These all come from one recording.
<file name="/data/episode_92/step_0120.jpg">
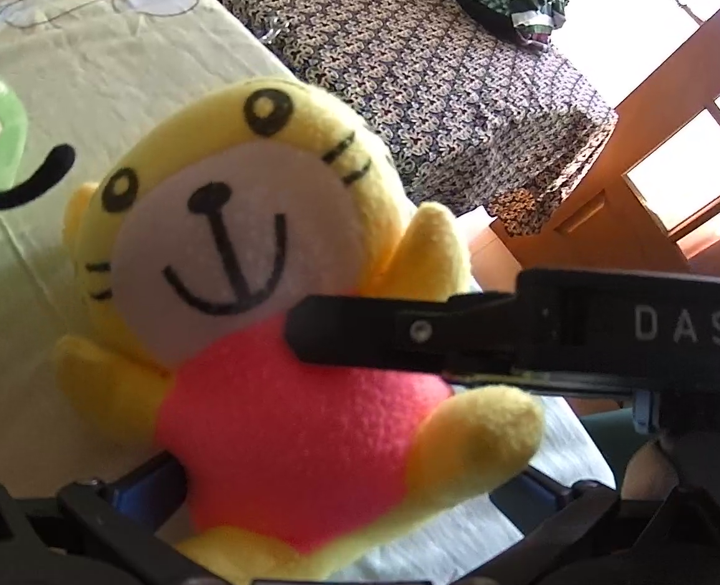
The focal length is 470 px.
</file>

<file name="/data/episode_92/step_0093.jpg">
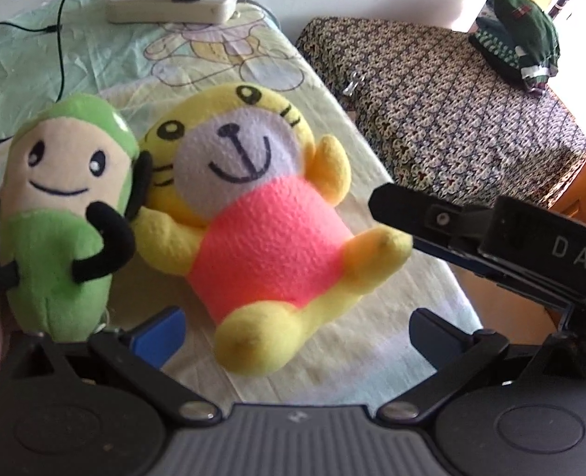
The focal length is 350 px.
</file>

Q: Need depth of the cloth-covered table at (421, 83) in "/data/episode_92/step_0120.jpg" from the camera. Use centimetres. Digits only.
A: 57.4
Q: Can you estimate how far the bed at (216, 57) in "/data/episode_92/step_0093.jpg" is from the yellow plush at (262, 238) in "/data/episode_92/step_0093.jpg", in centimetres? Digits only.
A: 25.1
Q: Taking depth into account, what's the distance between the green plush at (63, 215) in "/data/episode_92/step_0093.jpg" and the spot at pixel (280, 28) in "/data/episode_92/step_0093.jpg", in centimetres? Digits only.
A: 68.6
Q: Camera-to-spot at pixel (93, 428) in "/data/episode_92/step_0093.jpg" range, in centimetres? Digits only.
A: 5.0
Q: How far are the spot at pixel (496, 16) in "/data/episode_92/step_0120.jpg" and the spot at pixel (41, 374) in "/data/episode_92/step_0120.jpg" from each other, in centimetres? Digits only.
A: 91.9
